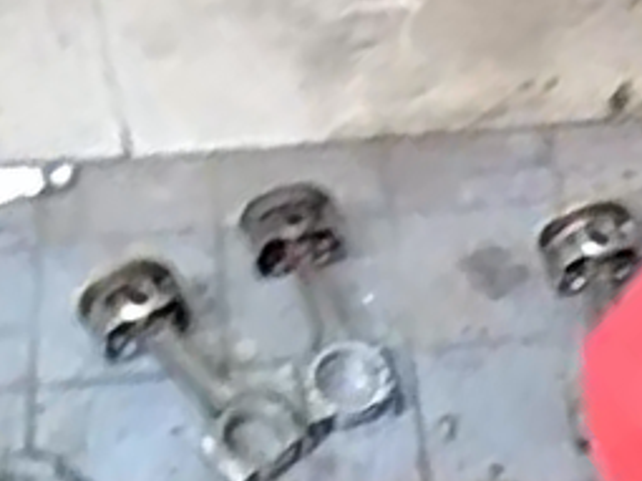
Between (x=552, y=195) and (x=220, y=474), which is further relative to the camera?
(x=552, y=195)

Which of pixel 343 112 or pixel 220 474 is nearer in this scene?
pixel 220 474

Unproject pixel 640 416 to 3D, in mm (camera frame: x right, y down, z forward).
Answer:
(145, 80, 699)

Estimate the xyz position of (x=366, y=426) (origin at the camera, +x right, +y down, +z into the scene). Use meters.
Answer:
(0.036, 0.149, 1.245)

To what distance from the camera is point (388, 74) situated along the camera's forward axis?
140.1cm

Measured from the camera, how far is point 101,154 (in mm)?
1446

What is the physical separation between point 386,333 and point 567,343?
152 mm

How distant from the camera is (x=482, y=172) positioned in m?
1.418

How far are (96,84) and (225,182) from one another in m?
0.141

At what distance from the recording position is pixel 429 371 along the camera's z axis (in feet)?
4.212

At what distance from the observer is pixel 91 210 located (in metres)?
1.422

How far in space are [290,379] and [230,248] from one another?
0.156 meters

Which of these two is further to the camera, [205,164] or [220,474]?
[205,164]

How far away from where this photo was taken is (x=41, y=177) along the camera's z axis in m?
1.440

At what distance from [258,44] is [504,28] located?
0.709 ft

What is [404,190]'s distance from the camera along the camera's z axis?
1.420 metres

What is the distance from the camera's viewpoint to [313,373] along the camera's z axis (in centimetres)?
126.8

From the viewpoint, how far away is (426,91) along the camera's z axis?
1.418m

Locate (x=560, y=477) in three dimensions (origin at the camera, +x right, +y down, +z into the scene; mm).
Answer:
(188, 186, 1212)

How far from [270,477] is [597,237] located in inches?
13.13

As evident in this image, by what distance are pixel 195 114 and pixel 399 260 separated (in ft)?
0.728
